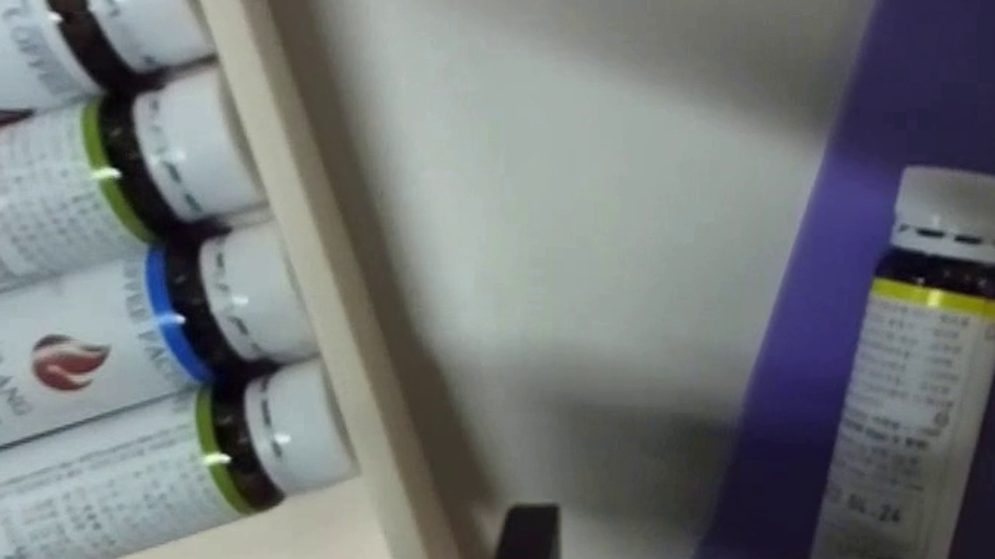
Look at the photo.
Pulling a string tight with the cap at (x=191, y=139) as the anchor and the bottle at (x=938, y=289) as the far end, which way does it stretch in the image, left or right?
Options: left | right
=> right
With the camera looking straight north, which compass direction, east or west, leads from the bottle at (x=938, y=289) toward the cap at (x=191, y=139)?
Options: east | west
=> west
